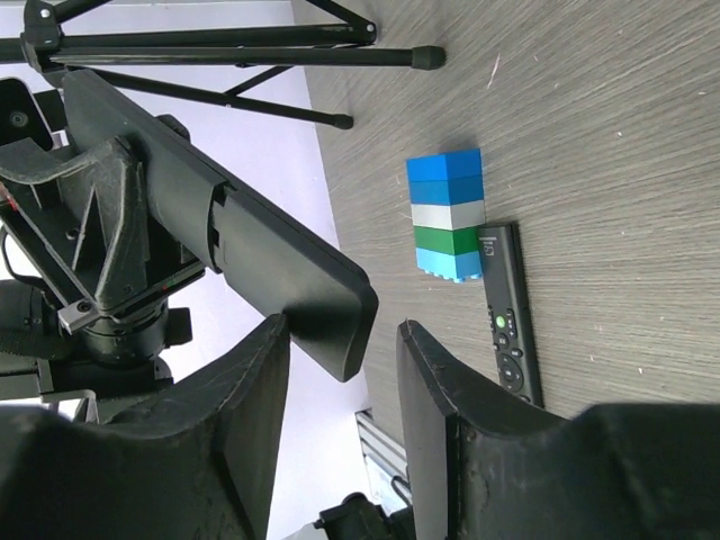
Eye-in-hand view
From this vantage point, how far off is the point at x=10, y=307? I need it in m. 0.271m.
I'd like the distance from the camera to the point at x=35, y=282. I need it in m. 0.285m.
Estimate the camera's range to the point at x=650, y=173. I need it in m. 0.244m.
Which sits closer to the camera, the point at x=83, y=351 or the point at x=291, y=63, in this frame? The point at x=83, y=351.
Can you tell how far the point at x=582, y=332 is from the camera? I need it in m. 0.310m.
0.25m — is the point at x=394, y=299 closer than that to the camera? True or false? False.
Calculate the distance from the point at x=650, y=173 to the point at x=291, y=63. I need it in m. 0.274m.
